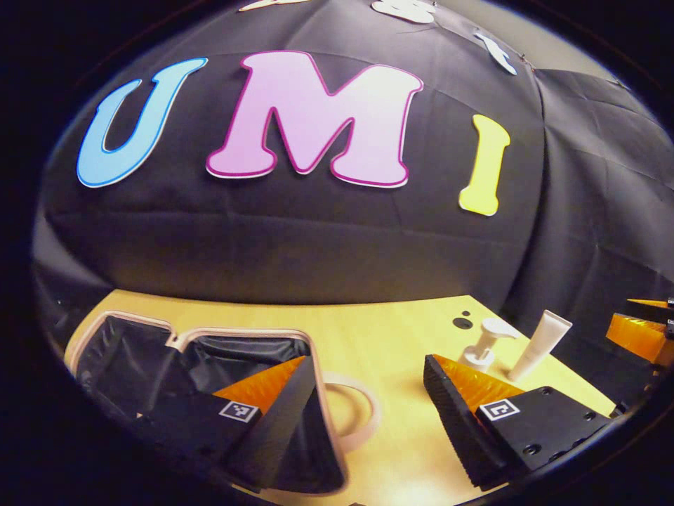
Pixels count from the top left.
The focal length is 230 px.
Ranking the surface at 340,109 and the surface at 484,191 by depth, the farther comes out as the surface at 484,191.
The estimated depth of the surface at 349,128 from the camera is 342 mm.
distance from the surface at 533,379 to the surface at 484,191 is roughly 535 mm
